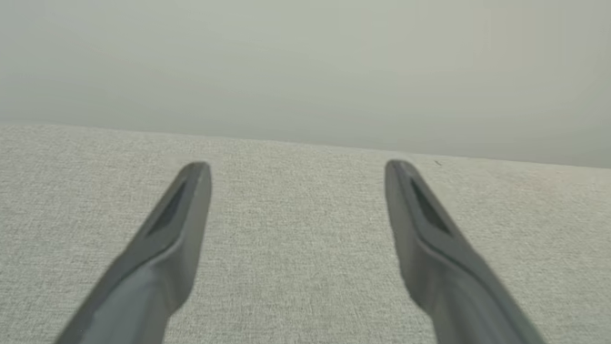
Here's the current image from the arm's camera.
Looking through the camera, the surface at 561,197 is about 47.0 cm away.
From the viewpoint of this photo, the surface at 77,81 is 64.5 cm away.
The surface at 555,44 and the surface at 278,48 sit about 42.0 cm from each other.
